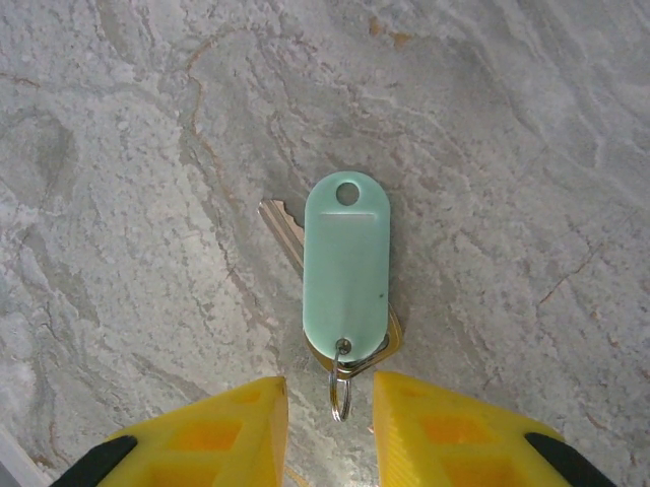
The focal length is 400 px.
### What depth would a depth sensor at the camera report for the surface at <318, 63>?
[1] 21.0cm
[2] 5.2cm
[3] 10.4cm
3

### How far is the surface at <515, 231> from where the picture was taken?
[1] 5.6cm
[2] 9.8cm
2

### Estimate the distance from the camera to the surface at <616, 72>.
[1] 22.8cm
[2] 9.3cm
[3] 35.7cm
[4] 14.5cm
2

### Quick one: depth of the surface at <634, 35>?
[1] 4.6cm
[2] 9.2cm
2

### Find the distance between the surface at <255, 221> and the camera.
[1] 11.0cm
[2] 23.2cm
1

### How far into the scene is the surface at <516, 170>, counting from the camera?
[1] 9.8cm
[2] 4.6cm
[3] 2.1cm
1

